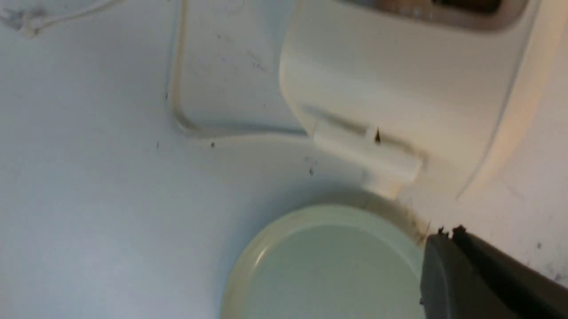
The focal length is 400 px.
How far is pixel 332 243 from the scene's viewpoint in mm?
344

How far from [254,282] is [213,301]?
0.049m

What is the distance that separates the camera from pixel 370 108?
19.7cm

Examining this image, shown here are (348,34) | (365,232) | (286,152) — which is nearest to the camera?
(348,34)

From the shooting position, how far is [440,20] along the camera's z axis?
0.188 meters

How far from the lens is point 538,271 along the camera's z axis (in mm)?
304

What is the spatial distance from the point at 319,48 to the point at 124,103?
32.5cm

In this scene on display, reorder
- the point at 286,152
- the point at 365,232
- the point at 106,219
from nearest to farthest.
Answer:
the point at 365,232 → the point at 286,152 → the point at 106,219

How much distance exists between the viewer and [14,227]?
466 millimetres

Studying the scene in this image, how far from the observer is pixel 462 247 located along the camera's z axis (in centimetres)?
10.0

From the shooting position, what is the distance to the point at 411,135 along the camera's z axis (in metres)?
0.197

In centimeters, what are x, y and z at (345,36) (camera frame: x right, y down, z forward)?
(2.6, -6.4, 19.6)

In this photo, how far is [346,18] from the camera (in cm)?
20.0

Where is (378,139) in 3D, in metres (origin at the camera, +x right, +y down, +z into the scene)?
(0.045, -0.014, 0.211)

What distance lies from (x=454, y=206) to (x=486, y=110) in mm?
176

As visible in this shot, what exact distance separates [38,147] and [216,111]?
0.235m

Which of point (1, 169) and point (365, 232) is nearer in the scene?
point (365, 232)

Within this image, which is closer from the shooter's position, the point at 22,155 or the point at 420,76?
the point at 420,76

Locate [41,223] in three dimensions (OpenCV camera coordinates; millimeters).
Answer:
(-283, 63, 455)

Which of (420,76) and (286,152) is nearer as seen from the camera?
(420,76)

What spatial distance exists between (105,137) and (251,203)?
19.6 cm

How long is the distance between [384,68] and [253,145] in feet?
0.728

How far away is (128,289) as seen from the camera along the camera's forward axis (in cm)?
40.3
